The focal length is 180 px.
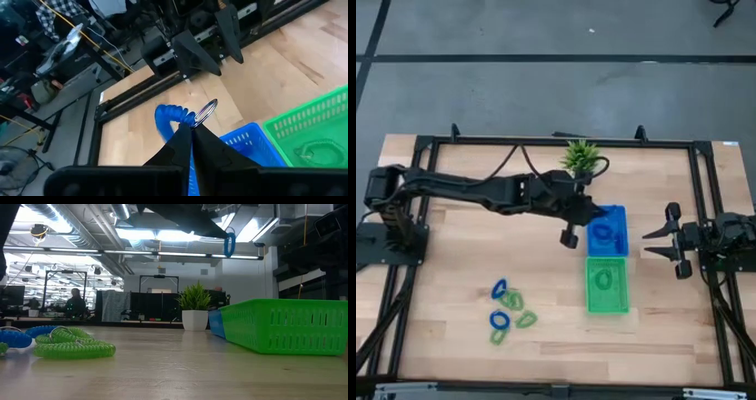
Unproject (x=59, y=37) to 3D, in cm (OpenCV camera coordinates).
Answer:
(-161.7, -87.0, 242.9)

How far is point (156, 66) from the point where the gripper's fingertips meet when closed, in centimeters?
18.1

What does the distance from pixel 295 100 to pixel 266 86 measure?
2.35 inches

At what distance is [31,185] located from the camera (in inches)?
77.61

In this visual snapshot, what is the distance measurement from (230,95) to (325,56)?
0.19m

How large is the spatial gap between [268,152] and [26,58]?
215.5cm

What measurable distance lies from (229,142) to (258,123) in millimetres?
80

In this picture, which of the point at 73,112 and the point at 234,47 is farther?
the point at 73,112

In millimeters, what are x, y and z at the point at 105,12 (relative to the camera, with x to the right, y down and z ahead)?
(-1001, -1246, 2506)

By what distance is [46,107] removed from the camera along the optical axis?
10.263ft

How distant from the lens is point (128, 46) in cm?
283.9

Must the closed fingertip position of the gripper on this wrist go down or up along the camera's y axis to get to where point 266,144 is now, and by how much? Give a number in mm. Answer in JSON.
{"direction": "down", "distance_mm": 44}

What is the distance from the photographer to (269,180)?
0.04 m

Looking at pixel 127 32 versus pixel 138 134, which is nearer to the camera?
pixel 138 134

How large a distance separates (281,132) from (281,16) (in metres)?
0.31

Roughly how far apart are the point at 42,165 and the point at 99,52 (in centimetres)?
149.4

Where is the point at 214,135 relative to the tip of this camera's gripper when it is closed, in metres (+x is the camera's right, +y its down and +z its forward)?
(0.008, -0.002, -0.026)

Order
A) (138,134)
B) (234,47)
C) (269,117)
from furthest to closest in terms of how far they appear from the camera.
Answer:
(138,134) > (269,117) > (234,47)

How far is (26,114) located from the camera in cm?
242.7

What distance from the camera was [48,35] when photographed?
2.41 meters

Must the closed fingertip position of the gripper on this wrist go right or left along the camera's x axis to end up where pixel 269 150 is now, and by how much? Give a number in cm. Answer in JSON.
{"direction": "right", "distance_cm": 12.0}

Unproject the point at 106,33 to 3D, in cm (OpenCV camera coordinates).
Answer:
(-109.6, -104.7, 279.3)

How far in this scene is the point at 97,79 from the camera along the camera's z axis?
278.2 centimetres

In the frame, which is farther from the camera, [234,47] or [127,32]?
[127,32]

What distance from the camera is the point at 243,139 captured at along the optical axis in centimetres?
28.6

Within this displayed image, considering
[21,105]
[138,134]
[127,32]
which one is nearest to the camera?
[138,134]

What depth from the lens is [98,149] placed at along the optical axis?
19.43 inches
